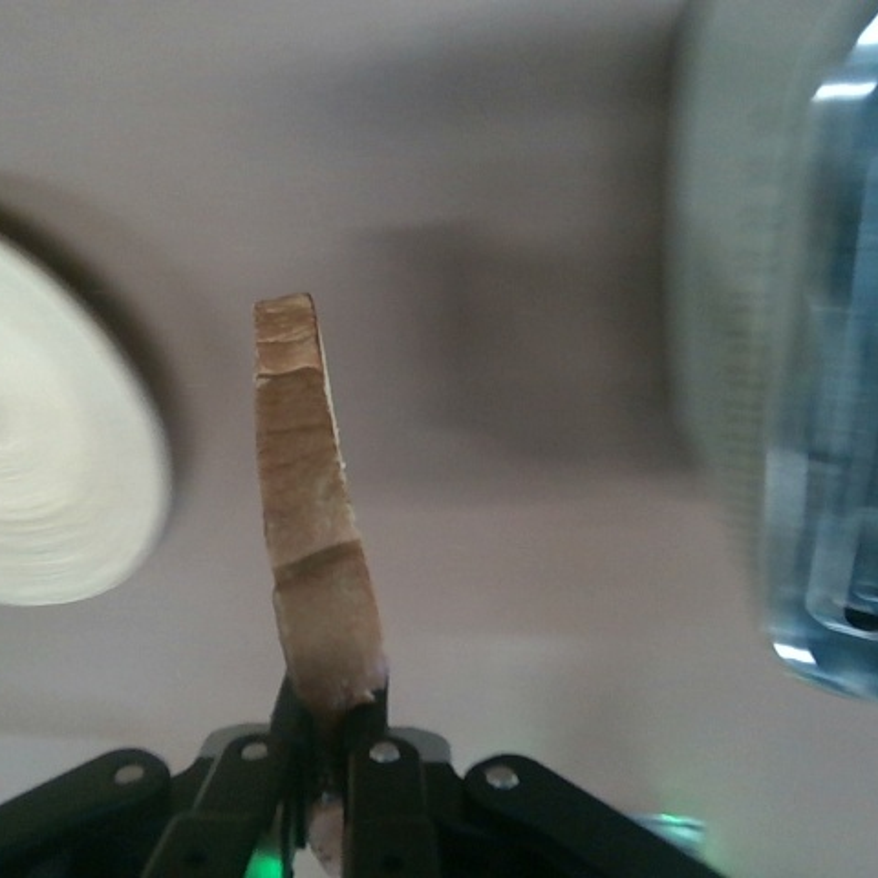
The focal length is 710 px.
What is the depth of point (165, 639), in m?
0.581
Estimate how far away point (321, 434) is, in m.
0.167
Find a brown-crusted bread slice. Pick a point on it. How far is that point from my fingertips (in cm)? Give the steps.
Where the fingertips would meet: at (342, 699), depth ≈ 16.4 cm
Brown-crusted bread slice: at (324, 602), depth ≈ 14.5 cm
Forward = object depth − fingertip depth = 14.5 − 16.4 = -1.9 cm
Right of the fingertips ≈ -0.2 cm
Down from the fingertips ≈ -2.7 cm
Distance = √(forward² + right² + down²) = √((-1.9)² + (-0.2)² + (-2.7)²) = 3.3 cm
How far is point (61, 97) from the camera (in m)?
0.360
